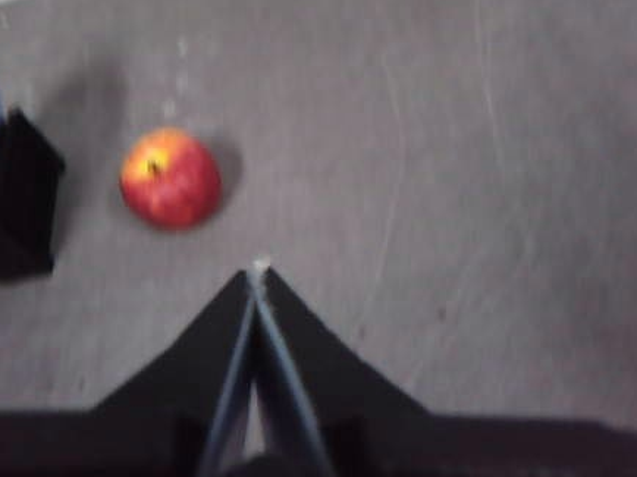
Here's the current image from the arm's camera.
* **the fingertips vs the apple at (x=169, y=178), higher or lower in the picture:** Lower
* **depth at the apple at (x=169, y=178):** 48.0 cm
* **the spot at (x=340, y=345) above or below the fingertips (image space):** Below
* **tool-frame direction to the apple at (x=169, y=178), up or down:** Down
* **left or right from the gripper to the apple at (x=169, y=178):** Left
